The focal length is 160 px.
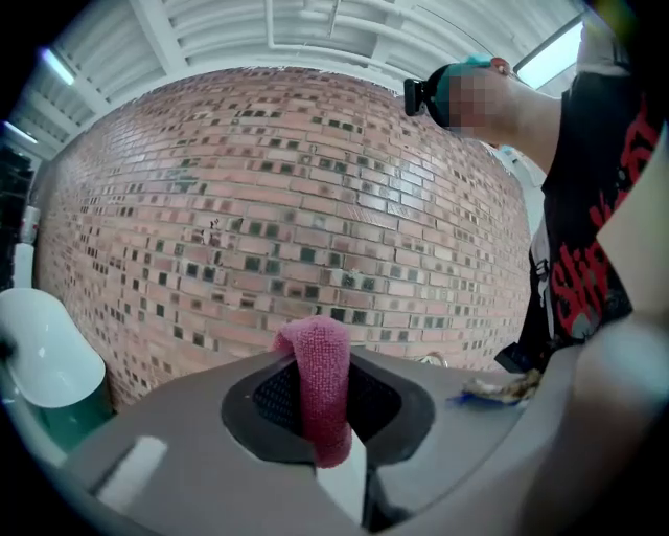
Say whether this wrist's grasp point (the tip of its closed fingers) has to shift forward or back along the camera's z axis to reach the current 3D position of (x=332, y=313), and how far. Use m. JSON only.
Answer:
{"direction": "forward", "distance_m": 0.424}

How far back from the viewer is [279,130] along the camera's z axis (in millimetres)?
537

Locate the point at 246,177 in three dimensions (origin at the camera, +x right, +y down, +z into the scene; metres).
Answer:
(-0.339, -0.335, 0.505)

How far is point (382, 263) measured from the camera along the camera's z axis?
1.888 feet

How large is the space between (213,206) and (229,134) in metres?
0.364

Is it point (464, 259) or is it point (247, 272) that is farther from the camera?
point (464, 259)

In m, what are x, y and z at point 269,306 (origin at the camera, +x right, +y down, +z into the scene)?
(-0.223, 0.134, 0.498)

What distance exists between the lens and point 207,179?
1.563 ft

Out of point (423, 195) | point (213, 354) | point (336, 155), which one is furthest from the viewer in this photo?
point (423, 195)

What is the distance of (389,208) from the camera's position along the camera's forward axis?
0.595 metres

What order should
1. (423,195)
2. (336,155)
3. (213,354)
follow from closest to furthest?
(213,354) → (336,155) → (423,195)

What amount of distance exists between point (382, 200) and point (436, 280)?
410mm

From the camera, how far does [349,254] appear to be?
0.555 m

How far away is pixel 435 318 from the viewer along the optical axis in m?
0.609

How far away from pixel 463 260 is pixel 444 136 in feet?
2.591

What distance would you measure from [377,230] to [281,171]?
1.415ft

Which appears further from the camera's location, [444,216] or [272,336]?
[444,216]

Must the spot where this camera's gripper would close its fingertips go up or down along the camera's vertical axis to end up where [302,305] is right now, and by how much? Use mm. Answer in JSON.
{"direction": "down", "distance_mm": 78}

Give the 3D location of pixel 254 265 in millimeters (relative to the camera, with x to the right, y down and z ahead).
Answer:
(-273, -2, 496)

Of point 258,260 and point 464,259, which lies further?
point 464,259

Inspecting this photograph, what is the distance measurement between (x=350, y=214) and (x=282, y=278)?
0.334 m

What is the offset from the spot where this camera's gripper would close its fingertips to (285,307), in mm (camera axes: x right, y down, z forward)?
(-175, 85, 398)

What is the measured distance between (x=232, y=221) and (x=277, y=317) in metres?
0.372

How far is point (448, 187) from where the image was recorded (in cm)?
66.9

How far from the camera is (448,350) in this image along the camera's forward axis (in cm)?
62.0

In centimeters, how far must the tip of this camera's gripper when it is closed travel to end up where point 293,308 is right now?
43.8

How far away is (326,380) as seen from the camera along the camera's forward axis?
0.079 metres
